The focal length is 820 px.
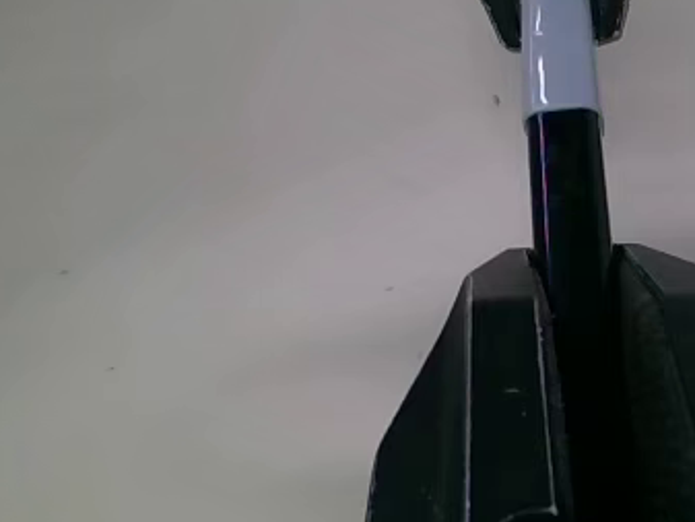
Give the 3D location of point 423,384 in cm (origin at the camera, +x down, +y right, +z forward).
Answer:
(1.1, 0.7, 7.2)

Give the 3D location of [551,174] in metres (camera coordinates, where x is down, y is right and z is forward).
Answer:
(-0.010, 0.024, 0.093)

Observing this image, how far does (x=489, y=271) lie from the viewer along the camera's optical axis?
3.34 inches

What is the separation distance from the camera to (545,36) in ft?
0.335

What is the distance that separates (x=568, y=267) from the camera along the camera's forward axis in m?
0.087

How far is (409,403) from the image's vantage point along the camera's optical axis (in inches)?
2.80

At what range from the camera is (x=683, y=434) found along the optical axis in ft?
0.199

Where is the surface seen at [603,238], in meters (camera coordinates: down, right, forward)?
(-0.003, 0.029, 0.088)

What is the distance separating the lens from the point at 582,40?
10.2 centimetres

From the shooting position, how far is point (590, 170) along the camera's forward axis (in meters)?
0.092

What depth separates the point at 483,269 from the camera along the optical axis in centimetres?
8.6

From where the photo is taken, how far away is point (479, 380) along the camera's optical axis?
66 mm
